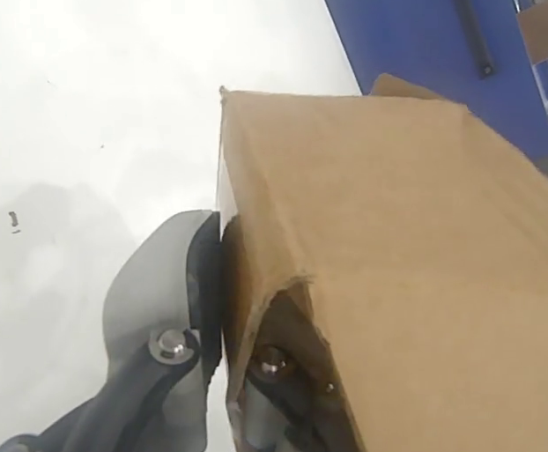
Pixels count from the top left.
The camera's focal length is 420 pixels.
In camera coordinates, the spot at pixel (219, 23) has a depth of 39.5 centimeters.
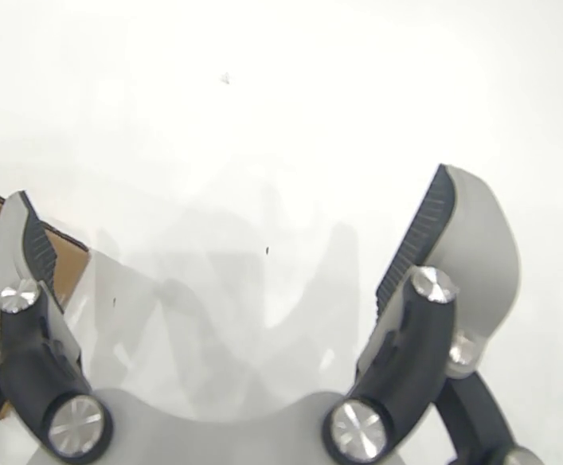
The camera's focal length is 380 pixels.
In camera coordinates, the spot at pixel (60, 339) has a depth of 8.2 centimeters.
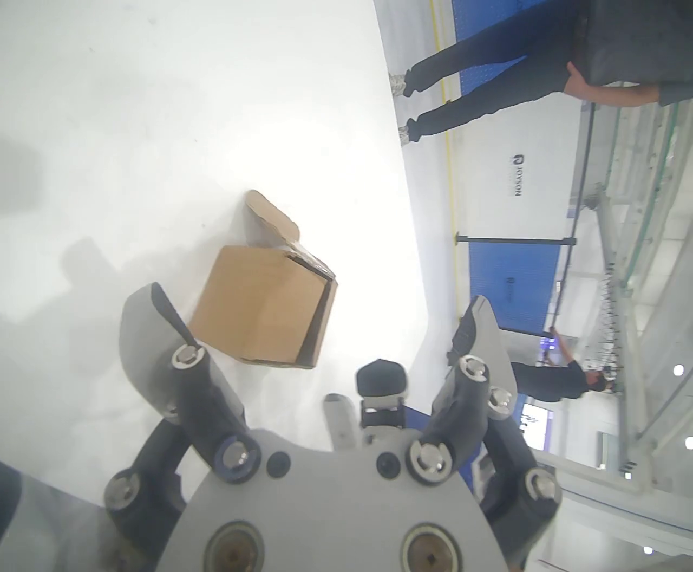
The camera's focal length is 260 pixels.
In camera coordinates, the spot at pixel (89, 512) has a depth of 16.9 centimeters.
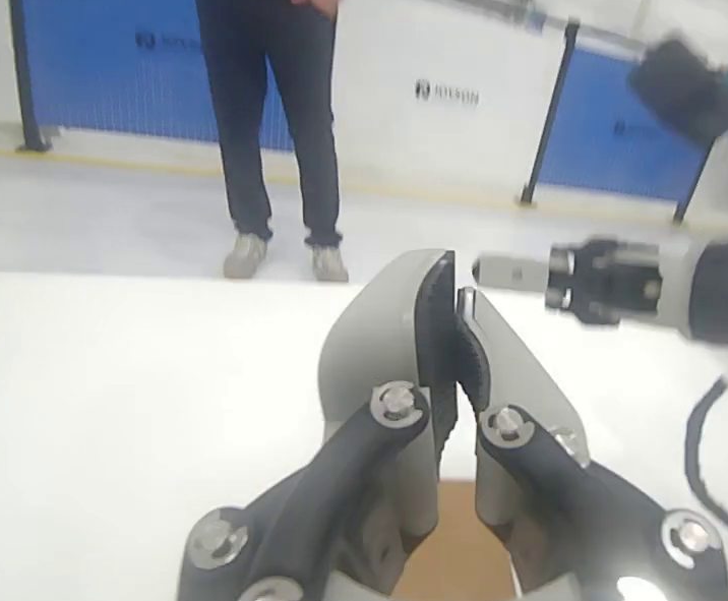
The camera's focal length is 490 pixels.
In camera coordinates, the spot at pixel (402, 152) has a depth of 308.3 centimeters.
